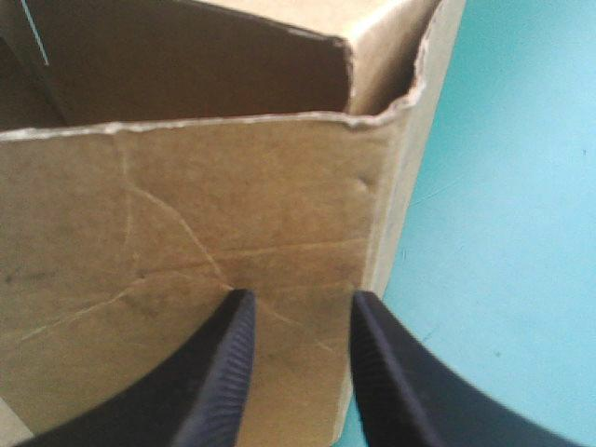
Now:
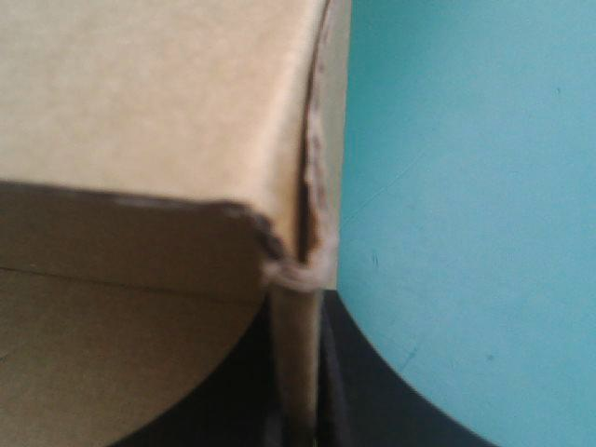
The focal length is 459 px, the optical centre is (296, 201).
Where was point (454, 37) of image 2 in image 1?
[499, 97]
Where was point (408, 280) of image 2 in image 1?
[431, 276]
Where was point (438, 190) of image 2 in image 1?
[468, 210]
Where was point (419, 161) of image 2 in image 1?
[455, 185]
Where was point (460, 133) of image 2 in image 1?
[494, 170]
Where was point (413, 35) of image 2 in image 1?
[464, 89]
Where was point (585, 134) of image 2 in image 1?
out of view
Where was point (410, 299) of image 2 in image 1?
[430, 292]
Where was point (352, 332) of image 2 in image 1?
on the gripper
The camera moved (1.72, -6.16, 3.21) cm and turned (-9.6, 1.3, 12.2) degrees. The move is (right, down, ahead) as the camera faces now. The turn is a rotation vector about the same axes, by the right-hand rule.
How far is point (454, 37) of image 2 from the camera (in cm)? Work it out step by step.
Same point in image 1: (499, 97)
Lens distortion: small
With the camera's turn undone = (499, 97) rotated by (9.6, -1.3, -12.2) degrees = (463, -29)
Shift in y = -29 - 37 = -66 px
Pixels from centre = -29 - 201 = -230 px
Depth = (focal length × move down - pixels from centre × move ahead) / shift = (459 × (-6.16) - (-230) × 3.21) / (-66) = (-2827.44 - (-738.3)) / (-66) = -2089.14 / (-66) = 31.7 cm
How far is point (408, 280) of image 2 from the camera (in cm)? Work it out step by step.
Same point in image 1: (431, 276)
Lens distortion: small
With the camera's turn undone = (431, 276) rotated by (9.6, -1.3, -12.2) degrees = (423, 170)
Shift in y = 170 - 280 = -110 px
Pixels from centre = 170 - 201 = -31 px
Depth = (focal length × move down - pixels from centre × move ahead) / shift = (459 × (-6.16) - (-31) × 3.21) / (-110) = (-2827.44 - (-99.51)) / (-110) = -2727.93 / (-110) = 24.8 cm
